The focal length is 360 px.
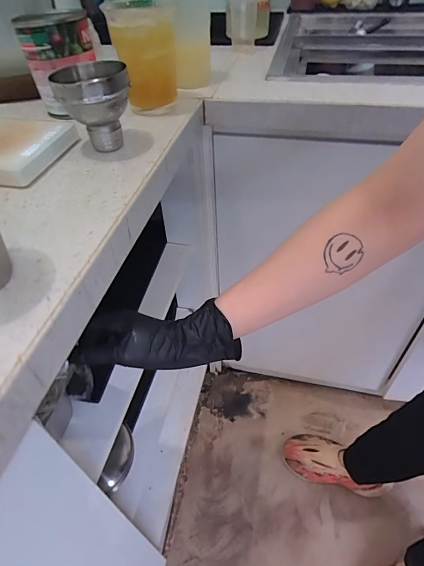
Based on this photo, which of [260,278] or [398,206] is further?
[260,278]

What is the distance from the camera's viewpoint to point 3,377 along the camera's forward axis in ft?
0.740

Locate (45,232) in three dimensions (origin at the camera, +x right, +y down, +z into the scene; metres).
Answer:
(-0.151, -0.045, 0.326)

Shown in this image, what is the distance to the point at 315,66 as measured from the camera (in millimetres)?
738

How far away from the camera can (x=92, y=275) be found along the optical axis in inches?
11.79

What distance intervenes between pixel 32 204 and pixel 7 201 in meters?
0.029

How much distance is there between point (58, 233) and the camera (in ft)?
1.064

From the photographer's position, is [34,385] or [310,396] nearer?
[34,385]

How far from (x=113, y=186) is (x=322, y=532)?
87.9 cm

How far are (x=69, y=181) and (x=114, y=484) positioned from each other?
54.2cm

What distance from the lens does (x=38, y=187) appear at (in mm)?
378

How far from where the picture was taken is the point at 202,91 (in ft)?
1.820

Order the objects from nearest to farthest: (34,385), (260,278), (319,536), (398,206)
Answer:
(34,385), (398,206), (260,278), (319,536)

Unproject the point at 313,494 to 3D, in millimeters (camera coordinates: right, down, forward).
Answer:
(244, 509, 868)

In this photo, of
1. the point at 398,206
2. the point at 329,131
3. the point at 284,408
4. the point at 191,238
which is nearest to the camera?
the point at 398,206

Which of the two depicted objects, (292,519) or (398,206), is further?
(292,519)

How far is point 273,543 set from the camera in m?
0.811

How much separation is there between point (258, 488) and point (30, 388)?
0.813 meters

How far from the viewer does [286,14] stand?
84.9cm

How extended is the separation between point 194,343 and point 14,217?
210 mm

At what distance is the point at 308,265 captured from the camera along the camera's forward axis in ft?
1.059

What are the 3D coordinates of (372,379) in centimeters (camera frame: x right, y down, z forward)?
(42.4, 25.6, 95.3)

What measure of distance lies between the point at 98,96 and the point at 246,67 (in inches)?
14.07
